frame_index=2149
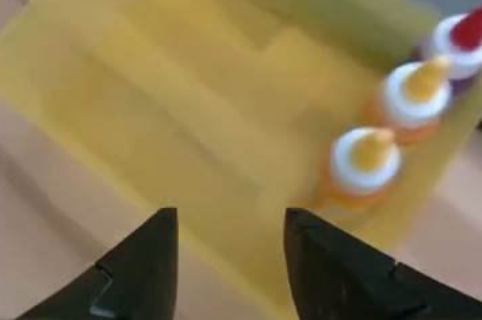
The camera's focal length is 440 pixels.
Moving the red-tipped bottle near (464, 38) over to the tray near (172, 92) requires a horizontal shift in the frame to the left.
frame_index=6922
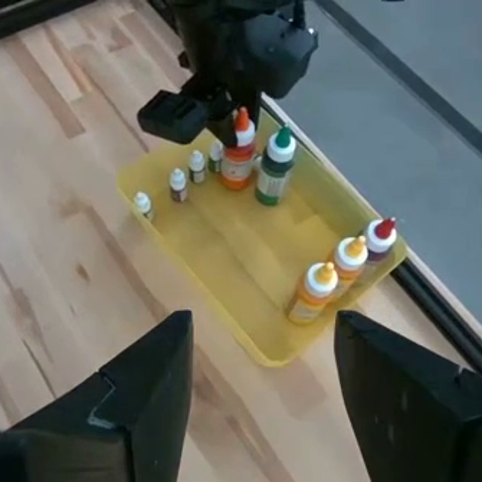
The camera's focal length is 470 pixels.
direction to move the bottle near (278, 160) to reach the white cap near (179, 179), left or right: left
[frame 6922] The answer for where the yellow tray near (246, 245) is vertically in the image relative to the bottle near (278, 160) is down.
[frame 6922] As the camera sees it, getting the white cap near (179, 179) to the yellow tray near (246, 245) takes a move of 7 centimeters right, 7 centimeters down and 1 centimeter forward.
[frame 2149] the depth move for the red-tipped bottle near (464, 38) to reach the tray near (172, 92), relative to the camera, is farther
